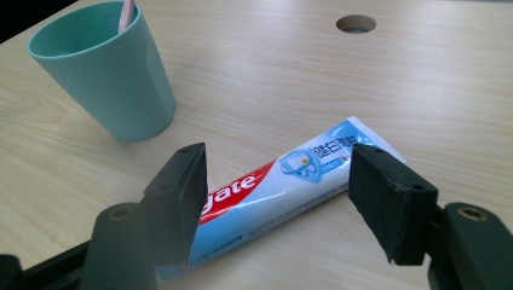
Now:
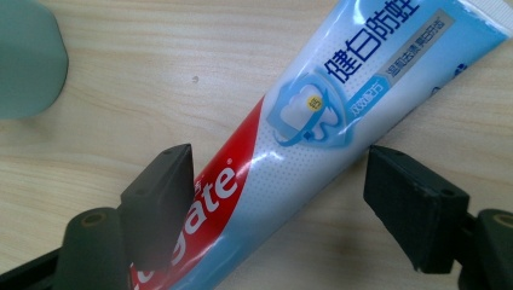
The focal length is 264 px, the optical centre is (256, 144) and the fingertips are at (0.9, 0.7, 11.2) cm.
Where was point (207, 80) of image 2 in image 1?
[247, 150]
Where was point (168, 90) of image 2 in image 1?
[222, 149]
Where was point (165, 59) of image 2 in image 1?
[227, 136]
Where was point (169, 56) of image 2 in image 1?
[230, 135]
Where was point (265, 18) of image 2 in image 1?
[287, 132]
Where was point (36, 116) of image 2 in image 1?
[131, 143]
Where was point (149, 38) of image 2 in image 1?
[223, 125]
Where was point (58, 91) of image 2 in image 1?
[154, 134]
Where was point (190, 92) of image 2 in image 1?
[234, 153]
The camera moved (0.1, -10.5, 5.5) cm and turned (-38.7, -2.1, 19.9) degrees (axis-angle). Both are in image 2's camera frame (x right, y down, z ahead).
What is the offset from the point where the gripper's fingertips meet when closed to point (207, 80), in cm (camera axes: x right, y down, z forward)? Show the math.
In image 1: (247, 150)
Lens distortion: small
With the camera's turn undone = (247, 150) rotated by (38.7, 2.1, -19.9) degrees = (222, -51)
Disparity in y = -51 - 80 = -131 px
Pixels from centre = -51 - 144 = -195 px
Depth = (focal length × move down - pixels from centre × move ahead) / disparity = (264 × (-10.5) - (-195) × 5.5) / (-131) = (-2772 - (-1072.5)) / (-131) = -1699.5 / (-131) = 13.0 cm
Right of the camera = (x - centre x) × depth / focal length = (207 - 256) × 13.0 / 264 = -2.4 cm
Down from the camera = (y - centre y) × depth / focal length = (80 - 144) × 13.0 / 264 = -3.2 cm
Offset = (right, down, depth) - fingertips = (-2.4, -3.2, 13.0) - (0.9, 0.7, 11.2) = (-3.3, -3.9, 1.8) cm
Between the fingers? no
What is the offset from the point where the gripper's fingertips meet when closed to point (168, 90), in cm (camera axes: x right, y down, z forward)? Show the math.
In image 1: (222, 149)
Lens distortion: small
With the camera's turn undone = (222, 149) rotated by (38.7, 2.1, -19.9) degrees = (193, -40)
Disparity in y = -40 - 90 = -130 px
Pixels from centre = -40 - 144 = -184 px
Depth = (focal length × move down - pixels from centre × move ahead) / disparity = (264 × (-10.5) - (-184) × 5.5) / (-130) = (-2772 - (-1012)) / (-130) = -1760 / (-130) = 13.5 cm
Right of the camera = (x - centre x) × depth / focal length = (168 - 256) × 13.5 / 264 = -4.5 cm
Down from the camera = (y - centre y) × depth / focal length = (90 - 144) × 13.5 / 264 = -2.8 cm
Offset = (right, down, depth) - fingertips = (-4.5, -2.8, 13.5) - (0.9, 0.7, 11.2) = (-5.4, -3.5, 2.3) cm
Between the fingers? no
